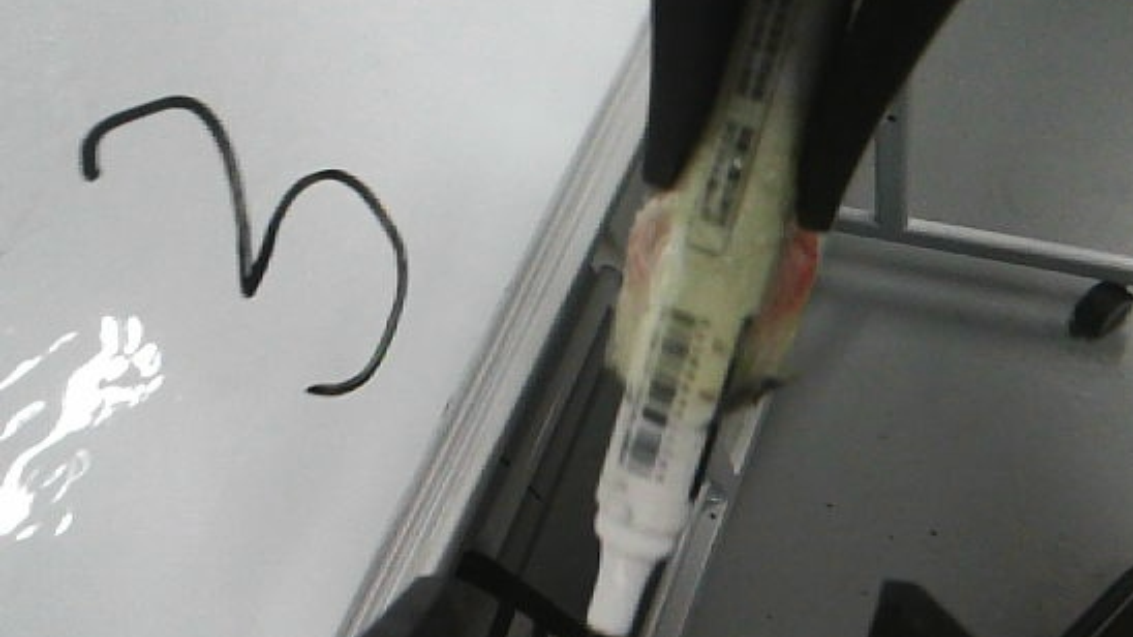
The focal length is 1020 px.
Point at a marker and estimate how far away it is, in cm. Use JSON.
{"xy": [718, 269], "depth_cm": 13.8}
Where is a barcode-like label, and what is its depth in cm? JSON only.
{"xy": [672, 350], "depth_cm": 14.1}
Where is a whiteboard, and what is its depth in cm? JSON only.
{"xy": [199, 507], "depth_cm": 25.3}
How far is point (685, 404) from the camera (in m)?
0.142
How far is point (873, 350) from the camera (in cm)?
116.9
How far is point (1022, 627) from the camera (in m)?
1.006
